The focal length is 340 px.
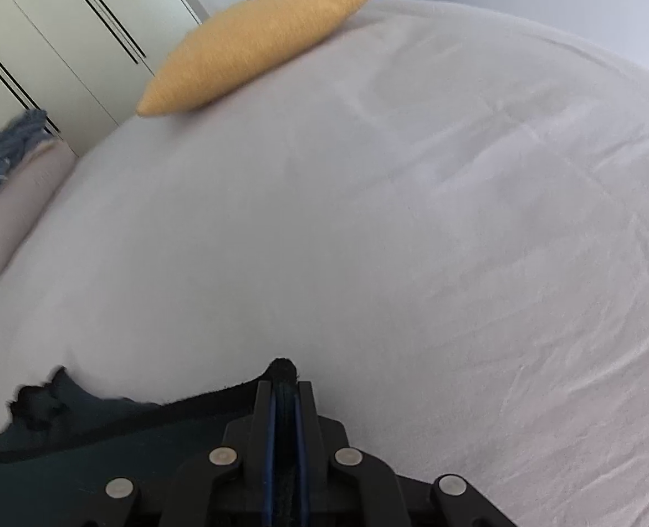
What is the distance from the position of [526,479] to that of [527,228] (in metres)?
0.12

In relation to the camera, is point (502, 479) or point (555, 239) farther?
point (555, 239)

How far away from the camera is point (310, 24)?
395mm

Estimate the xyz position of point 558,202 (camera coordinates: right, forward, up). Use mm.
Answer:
(128, 151, 36)

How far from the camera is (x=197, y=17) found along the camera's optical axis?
135.2cm

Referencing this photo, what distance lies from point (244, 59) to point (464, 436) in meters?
0.47

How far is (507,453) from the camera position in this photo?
3.83 inches

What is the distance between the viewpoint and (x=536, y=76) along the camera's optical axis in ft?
0.72

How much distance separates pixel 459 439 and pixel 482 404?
16 millimetres

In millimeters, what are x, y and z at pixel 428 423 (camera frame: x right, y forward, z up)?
(41, 114, -59)

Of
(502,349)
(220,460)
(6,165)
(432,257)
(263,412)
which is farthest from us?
(6,165)

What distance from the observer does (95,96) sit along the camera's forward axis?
4.586 ft

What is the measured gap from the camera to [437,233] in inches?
6.46

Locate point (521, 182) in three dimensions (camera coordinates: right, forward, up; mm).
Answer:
(113, 168, 48)

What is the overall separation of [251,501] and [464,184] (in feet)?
0.59

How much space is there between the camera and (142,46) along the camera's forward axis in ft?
4.38

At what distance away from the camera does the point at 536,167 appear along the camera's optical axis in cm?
17.0

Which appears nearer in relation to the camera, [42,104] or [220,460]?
[220,460]

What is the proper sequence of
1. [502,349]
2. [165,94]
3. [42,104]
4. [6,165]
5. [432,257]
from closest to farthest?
[502,349]
[432,257]
[165,94]
[6,165]
[42,104]

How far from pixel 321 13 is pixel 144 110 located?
0.28 meters

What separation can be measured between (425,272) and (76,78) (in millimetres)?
2053

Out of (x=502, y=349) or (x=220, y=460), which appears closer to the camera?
(x=220, y=460)

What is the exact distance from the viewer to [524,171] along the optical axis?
171 millimetres
